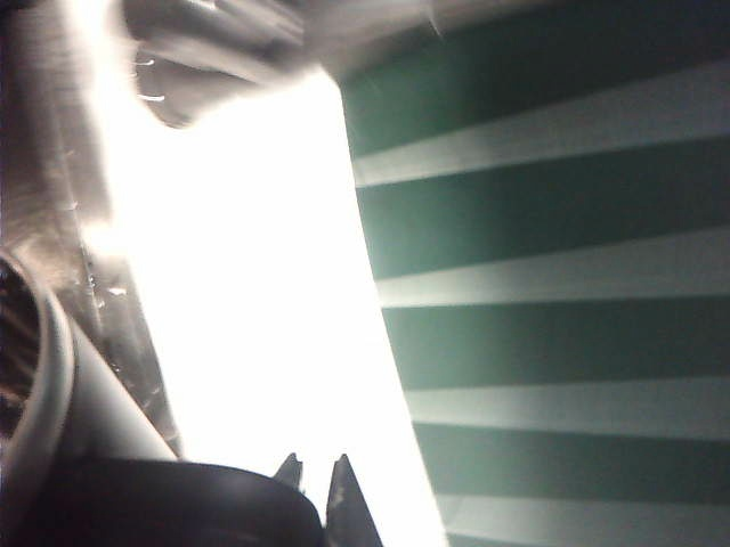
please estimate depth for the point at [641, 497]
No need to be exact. 0.28 m.
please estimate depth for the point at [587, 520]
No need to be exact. 0.29 m.
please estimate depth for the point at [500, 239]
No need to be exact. 0.28 m.
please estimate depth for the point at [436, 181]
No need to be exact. 0.29 m.
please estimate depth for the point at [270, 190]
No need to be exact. 0.32 m.
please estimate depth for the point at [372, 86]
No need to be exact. 0.29 m.
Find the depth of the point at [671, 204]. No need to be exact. 0.24 m.
